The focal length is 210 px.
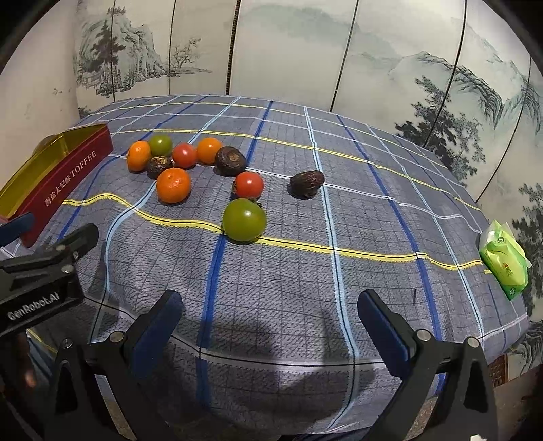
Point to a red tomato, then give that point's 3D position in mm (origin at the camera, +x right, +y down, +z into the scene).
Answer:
(248,184), at (-21, -47, 208)

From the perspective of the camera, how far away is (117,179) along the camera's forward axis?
220mm

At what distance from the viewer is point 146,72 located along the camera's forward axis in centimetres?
86.9

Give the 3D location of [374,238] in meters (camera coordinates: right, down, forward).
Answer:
(0.118, 0.009, 0.214)

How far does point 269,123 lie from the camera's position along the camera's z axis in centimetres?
40.3

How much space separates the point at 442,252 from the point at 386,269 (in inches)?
4.95

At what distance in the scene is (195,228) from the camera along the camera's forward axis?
186 millimetres

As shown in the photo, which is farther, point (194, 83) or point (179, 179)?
point (194, 83)

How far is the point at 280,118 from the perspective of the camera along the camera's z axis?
17.38 inches

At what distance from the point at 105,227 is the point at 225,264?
133 millimetres

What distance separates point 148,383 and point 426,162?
2.423 ft

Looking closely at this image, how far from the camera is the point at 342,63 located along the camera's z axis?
0.666m

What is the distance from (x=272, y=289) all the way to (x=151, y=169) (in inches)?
7.98

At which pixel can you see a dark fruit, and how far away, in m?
(306, 182), 0.223 m

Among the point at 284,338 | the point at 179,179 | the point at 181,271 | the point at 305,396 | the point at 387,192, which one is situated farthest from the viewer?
the point at 387,192

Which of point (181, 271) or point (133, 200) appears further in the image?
point (133, 200)

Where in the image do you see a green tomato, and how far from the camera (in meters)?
[243,219], 0.169 meters

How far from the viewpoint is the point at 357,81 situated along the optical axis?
27.79 inches

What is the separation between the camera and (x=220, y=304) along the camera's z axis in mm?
143

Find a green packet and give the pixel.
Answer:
(505,260)

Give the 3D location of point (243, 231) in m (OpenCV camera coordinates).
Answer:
(-0.022, 0.001, 0.172)
